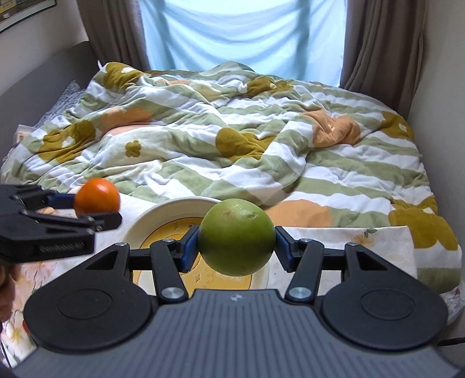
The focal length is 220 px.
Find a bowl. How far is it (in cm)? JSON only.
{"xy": [170, 218], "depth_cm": 29.9}
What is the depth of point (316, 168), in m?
0.631
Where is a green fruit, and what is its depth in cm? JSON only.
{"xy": [236, 238], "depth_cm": 11.0}
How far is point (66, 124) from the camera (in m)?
0.789
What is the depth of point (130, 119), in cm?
78.4
